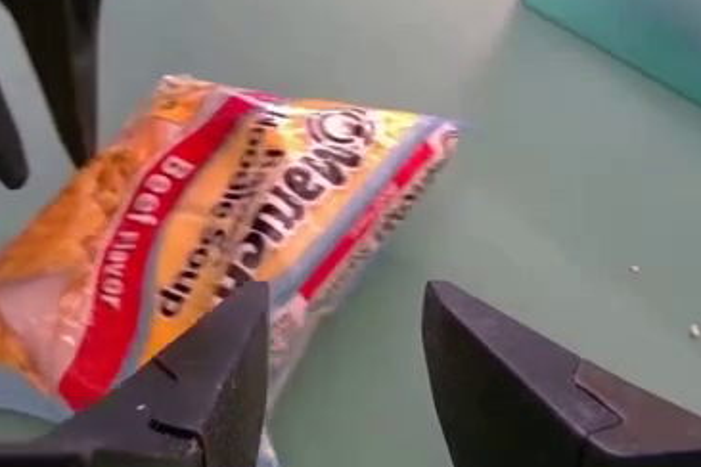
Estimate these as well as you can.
Moving straight along its axis, the tool tip reaches the level of the multicoloured Maruchan noodle packet located at column 251, row 184 after eight centimetres.
